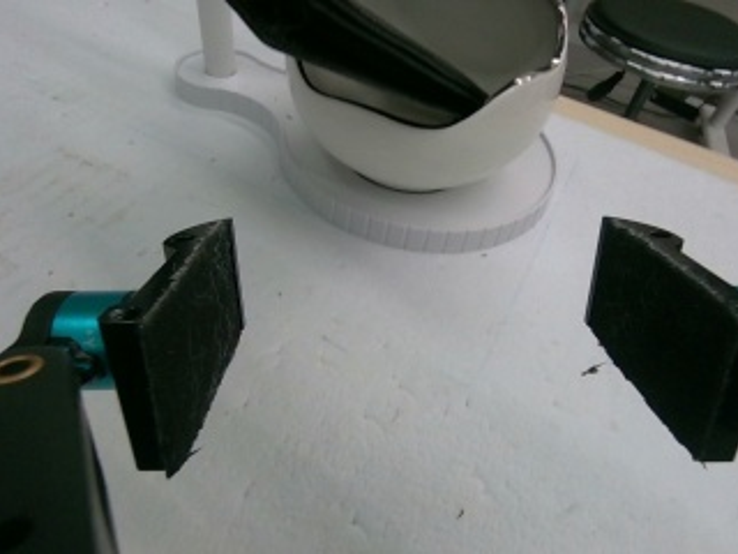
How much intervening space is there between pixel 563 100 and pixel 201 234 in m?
0.389

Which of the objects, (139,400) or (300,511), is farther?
(300,511)

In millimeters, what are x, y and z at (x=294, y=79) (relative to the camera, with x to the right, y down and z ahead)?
(-34, -91, 230)

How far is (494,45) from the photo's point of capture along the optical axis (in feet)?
0.868

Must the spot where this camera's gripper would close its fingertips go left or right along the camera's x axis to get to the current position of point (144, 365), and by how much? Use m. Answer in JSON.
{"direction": "left", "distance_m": 0.043}

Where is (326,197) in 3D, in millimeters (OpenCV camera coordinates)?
(-22, -41, 261)

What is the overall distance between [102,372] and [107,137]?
0.259 meters

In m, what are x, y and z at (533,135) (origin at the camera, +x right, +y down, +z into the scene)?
(0.077, -0.067, 0.234)

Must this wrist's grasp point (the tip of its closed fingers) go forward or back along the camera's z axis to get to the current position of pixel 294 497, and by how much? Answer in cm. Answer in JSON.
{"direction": "forward", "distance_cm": 5.9}

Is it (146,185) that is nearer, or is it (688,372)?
(688,372)

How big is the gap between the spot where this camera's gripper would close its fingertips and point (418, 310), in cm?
12.1

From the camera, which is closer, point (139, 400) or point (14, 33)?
point (139, 400)

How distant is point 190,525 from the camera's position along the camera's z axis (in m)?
0.162

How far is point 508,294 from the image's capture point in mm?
245

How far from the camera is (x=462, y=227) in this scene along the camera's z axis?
0.835 feet

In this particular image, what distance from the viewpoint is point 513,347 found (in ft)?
0.734

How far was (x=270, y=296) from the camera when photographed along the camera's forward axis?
0.228m

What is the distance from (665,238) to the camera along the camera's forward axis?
3.70 inches

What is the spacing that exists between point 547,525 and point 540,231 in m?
0.157

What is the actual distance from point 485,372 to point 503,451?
0.112 ft

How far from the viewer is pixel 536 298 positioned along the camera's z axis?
0.245 metres

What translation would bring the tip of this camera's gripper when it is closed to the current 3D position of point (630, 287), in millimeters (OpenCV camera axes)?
(39, -4, -18)

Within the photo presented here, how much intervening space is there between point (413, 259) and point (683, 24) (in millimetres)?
962

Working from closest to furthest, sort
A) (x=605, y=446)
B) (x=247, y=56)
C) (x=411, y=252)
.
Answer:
1. (x=605, y=446)
2. (x=411, y=252)
3. (x=247, y=56)

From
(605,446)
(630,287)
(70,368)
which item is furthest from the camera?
(605,446)

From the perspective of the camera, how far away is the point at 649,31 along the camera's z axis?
85.8cm

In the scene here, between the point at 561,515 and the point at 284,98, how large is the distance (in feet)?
0.890
